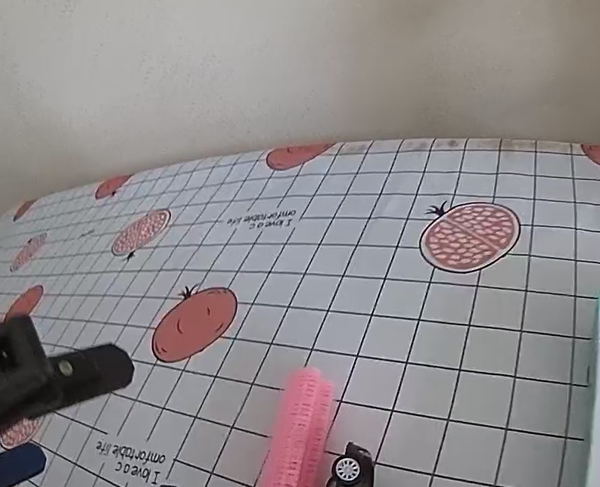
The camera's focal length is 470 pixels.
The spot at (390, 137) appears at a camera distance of 18.5 in.
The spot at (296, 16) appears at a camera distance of 17.0 in.
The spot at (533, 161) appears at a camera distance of 12.9 in.
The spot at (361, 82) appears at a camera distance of 17.7 in.
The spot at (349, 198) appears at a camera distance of 14.4 in.
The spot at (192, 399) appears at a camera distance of 10.7 in.
